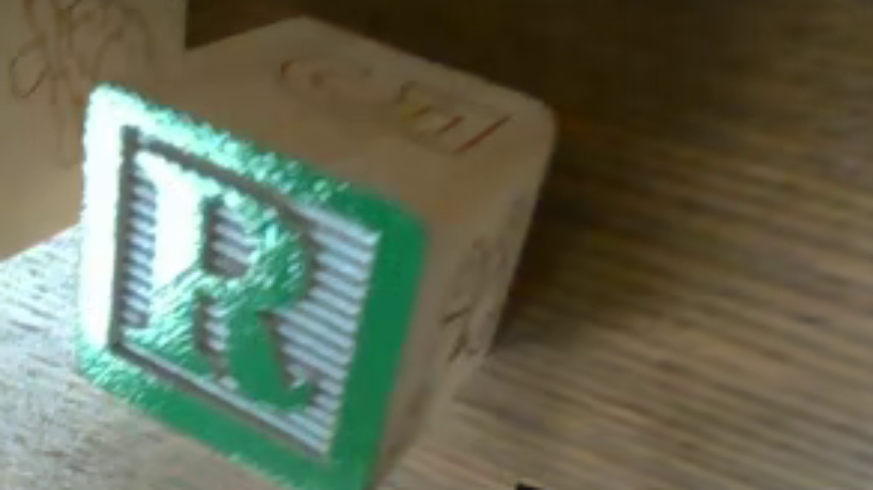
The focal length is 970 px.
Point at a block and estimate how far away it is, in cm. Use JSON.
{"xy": [312, 195], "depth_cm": 7.0}
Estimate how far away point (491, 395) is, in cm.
10.7
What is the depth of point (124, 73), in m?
0.098
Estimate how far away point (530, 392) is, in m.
0.105
